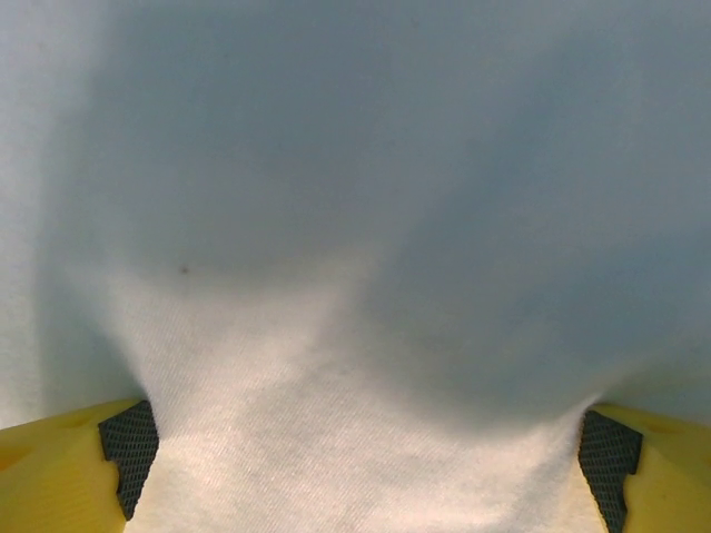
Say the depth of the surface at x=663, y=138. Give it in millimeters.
roughly 79 millimeters

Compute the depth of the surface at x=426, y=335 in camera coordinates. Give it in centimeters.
roughly 9.6 centimeters

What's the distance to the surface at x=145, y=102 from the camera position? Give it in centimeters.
roughly 8.9 centimeters

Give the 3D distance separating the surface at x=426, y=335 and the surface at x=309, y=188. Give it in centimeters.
roughly 4.1 centimeters

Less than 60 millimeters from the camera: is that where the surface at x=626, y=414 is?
no

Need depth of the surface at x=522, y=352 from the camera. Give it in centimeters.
roughly 9.4 centimeters

